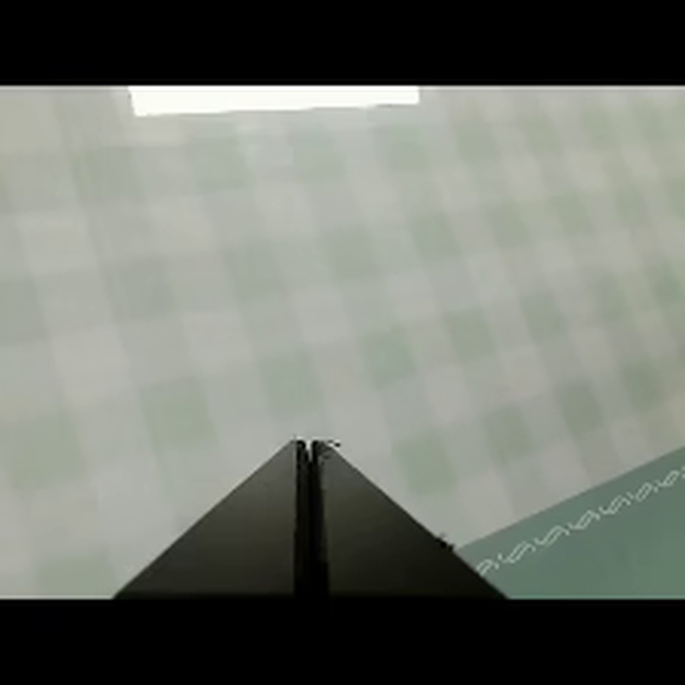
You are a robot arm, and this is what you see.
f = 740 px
How far off is the point at (160, 380) from whoever took this picture in cm? Answer in JSON. -> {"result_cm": 43.6}
Distance of the point at (484, 509) relative to the point at (637, 487) in cm? Answer in JSON. -> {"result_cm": 15.4}
Tell me the distance from the camera to the point at (99, 527). Use cm. Answer in JSON. -> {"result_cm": 39.8}
I want to know how far the point at (616, 181) is from the camera. Use cm. Answer in JSON. -> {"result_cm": 67.0}
Could you estimate how far the point at (637, 487) is from the camera in cm? Answer in JSON. -> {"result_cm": 58.1}
What depth would a depth sensor at the camera report for the point at (90, 139) in cm? Answer in JSON. -> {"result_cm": 46.0}
How far back from the point at (47, 172) is the point at (484, 509) along the optical axis in cm? Answer in JSON. -> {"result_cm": 6.9}
